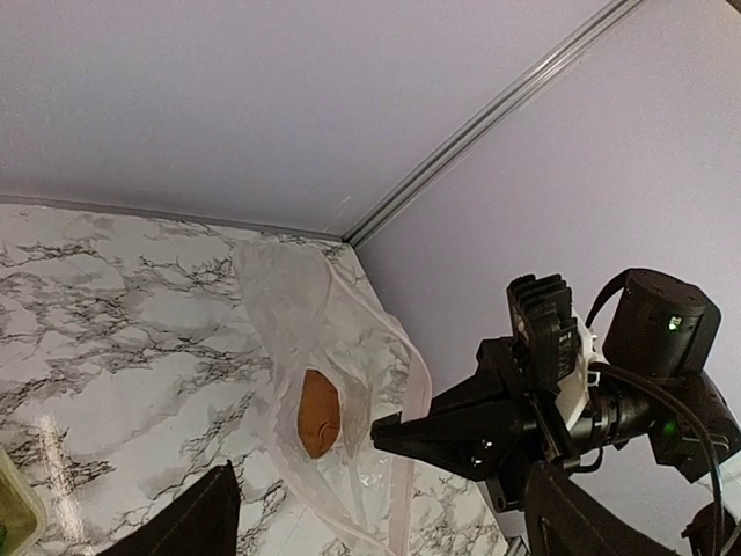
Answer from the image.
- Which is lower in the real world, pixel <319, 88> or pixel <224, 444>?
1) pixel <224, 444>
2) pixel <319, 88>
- 1
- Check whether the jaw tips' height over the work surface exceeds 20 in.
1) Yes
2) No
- 2
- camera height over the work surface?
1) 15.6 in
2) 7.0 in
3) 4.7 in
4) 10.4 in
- 1
